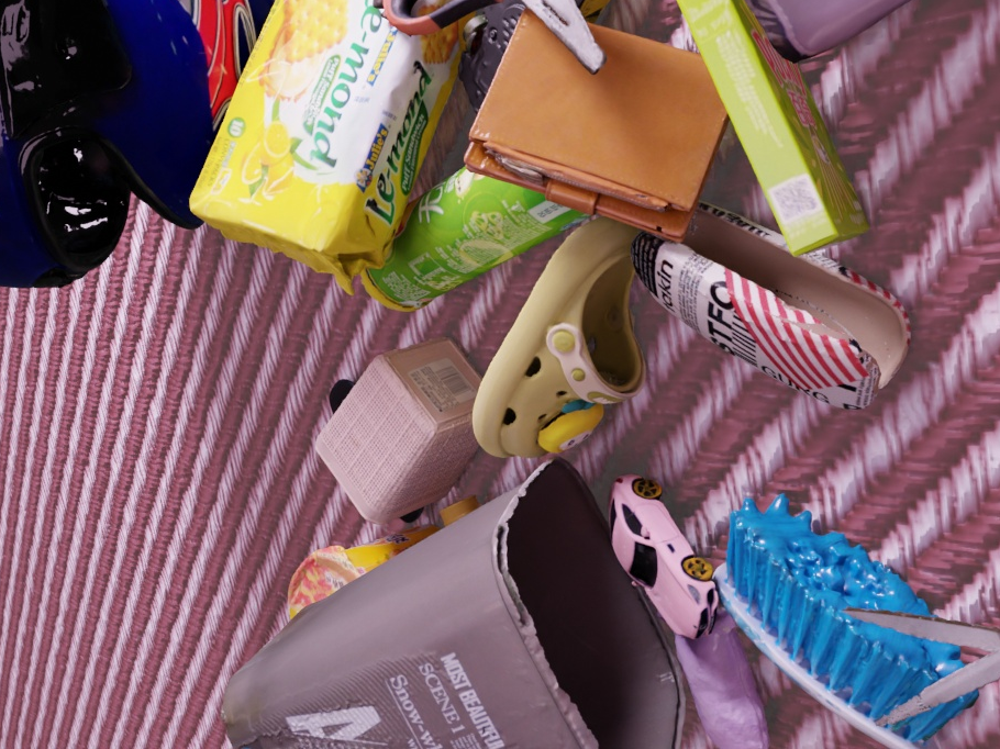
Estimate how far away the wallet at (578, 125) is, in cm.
55.7
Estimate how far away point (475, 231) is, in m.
0.631
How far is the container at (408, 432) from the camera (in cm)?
76.3
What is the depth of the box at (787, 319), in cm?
56.6
